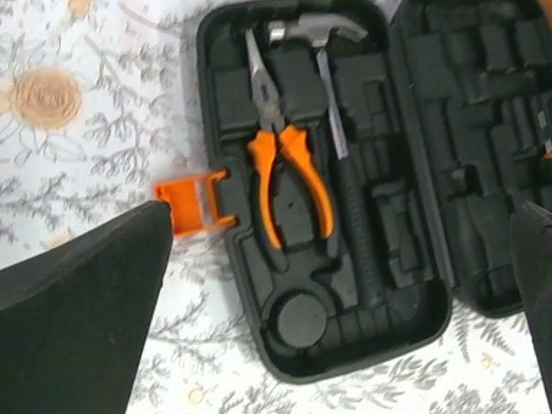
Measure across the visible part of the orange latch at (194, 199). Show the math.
Actual span ≈ 3.7 cm
Opposite edges: (190, 176), (201, 232)
Span in the image = √((201 - 190)² + (232 - 176)²) = 57 px
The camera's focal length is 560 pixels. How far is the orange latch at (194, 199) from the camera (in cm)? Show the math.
Distance = focal length · actual span / span in the image = 560 · 3.7 / 57 = 36.4 cm
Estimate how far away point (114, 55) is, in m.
0.37
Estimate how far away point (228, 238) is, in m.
0.34
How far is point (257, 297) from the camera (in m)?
0.35
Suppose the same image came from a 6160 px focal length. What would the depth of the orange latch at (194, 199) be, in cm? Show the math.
Distance = focal length · actual span / span in the image = 6160 · 3.7 / 57 = 399.9 cm
